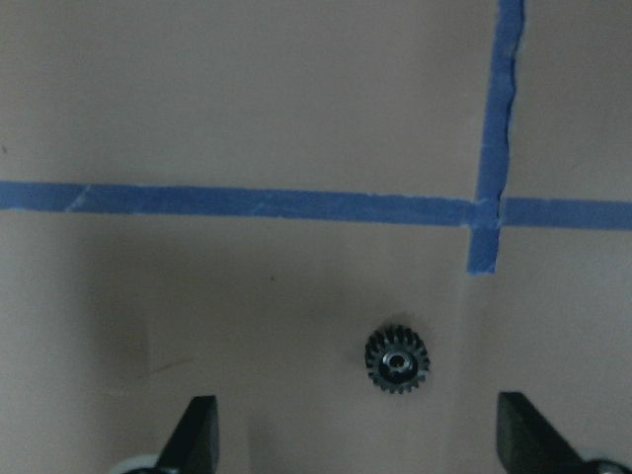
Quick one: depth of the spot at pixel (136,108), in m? 0.151
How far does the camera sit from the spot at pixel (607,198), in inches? 6.1
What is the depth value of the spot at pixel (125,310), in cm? 16.5
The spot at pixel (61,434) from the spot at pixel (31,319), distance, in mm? 48
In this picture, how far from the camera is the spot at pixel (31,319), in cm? 16.7
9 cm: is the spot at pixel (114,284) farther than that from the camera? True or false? True.
